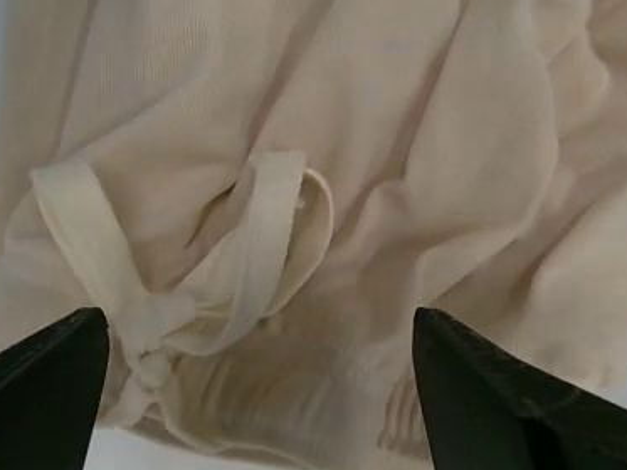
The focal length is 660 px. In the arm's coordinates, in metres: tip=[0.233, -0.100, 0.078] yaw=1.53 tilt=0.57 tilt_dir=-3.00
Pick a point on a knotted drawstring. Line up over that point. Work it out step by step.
Knotted drawstring: pixel (244, 261)
Going straight down, the gripper lands at: (268, 285)
Error right in the image ≈ -0.005 m
Error up in the image ≈ 0.008 m
Image right, in the arm's axes = (cos(yaw), sin(yaw)) = (cos(1.53), sin(1.53)) = (0.041, 0.999)
Image up, in the arm's axes = (-sin(yaw), cos(yaw)) = (-0.999, 0.041)
Move = error right × image right + error up × image up = -0.005 × (0.041, 0.999) + 0.008 × (-0.999, 0.041) = (-0.008, -0.005) m
Goal = tip + move = (0.233, -0.100) + (-0.008, -0.005) = (0.225, -0.105) m
Distance to move = √((-0.008)² + (-0.005)²) = 0.009 m
Lined up to begin with (within 0.02 m)? 0.009 < 0.02, so yes
